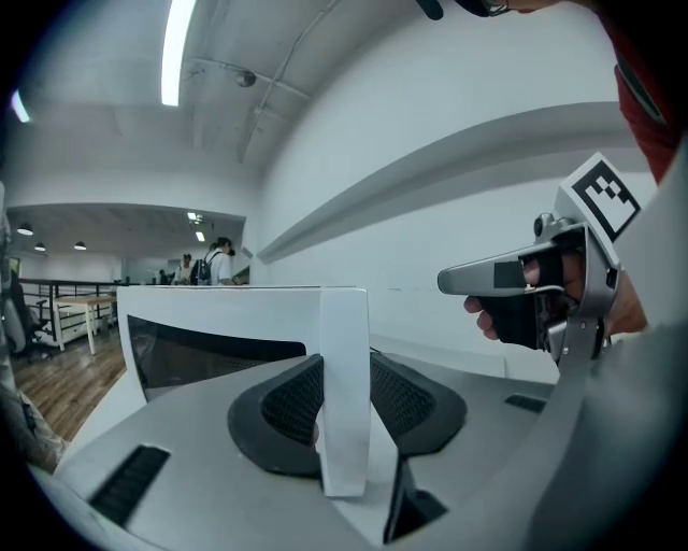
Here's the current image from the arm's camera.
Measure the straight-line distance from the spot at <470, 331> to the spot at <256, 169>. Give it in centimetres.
342.4 centimetres
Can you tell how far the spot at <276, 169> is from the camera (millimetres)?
1782 millimetres
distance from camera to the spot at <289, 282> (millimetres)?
1651 millimetres
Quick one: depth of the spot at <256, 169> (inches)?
92.5 inches
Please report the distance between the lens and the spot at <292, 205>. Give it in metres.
1.260 metres
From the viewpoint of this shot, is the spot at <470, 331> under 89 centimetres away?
yep
